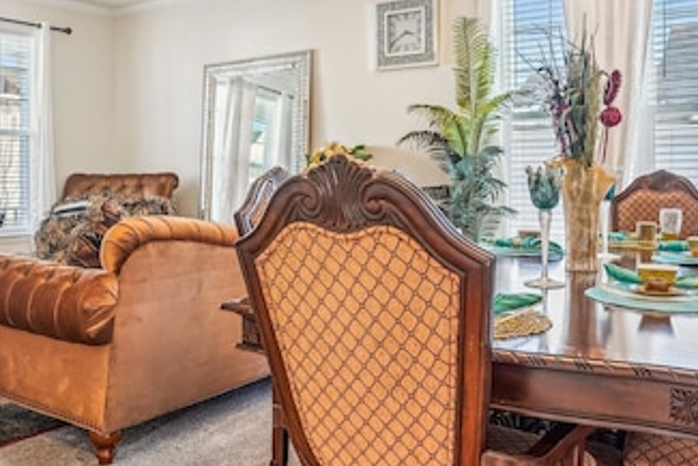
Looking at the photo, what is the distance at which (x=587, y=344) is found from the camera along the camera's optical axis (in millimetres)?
1302

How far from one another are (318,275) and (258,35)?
455 cm

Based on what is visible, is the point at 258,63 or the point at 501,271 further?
the point at 258,63

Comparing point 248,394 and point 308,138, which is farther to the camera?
point 308,138

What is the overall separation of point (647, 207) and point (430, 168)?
1584 millimetres

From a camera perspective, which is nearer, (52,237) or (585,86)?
(585,86)

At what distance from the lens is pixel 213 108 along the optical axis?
18.7 ft

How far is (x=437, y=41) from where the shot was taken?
452cm

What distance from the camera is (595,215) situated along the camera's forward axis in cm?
216

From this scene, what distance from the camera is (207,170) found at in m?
5.77

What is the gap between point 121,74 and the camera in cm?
638

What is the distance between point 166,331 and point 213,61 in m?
3.56

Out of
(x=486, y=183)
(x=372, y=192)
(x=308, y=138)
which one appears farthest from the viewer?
(x=308, y=138)

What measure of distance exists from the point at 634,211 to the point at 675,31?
116 cm

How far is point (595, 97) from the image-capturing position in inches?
81.6

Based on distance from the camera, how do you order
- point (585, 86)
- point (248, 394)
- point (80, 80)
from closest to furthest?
point (585, 86) < point (248, 394) < point (80, 80)

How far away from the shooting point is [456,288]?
1087mm

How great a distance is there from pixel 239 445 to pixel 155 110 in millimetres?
4098

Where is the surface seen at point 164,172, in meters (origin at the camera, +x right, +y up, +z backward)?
(-1.60, 0.53, -6.04)

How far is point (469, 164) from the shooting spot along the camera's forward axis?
13.7 ft

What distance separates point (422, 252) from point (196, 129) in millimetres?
5066

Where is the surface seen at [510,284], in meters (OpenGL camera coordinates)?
(0.44, -0.14, -1.95)

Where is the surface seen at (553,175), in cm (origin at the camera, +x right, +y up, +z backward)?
(56, 16, -194)
